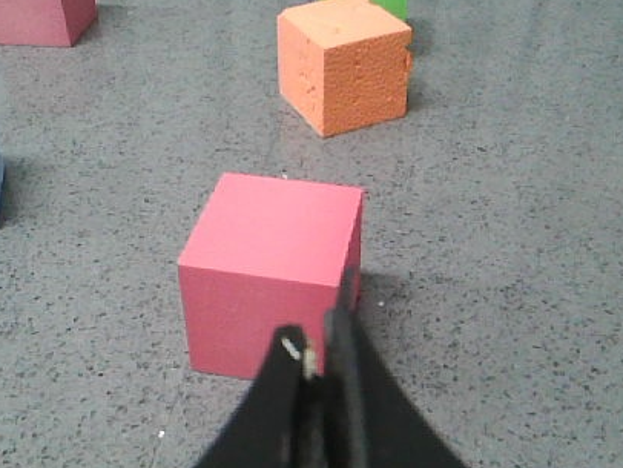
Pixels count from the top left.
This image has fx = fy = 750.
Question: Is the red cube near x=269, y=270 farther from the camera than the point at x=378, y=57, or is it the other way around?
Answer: the point at x=378, y=57

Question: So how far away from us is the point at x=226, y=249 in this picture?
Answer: 11.3in

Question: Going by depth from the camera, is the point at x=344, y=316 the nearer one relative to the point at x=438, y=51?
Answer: yes

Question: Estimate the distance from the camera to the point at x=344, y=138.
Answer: 18.0in

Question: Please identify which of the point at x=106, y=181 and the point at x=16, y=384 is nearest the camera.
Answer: the point at x=16, y=384

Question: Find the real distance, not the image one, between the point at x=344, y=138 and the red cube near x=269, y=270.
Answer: 7.7in

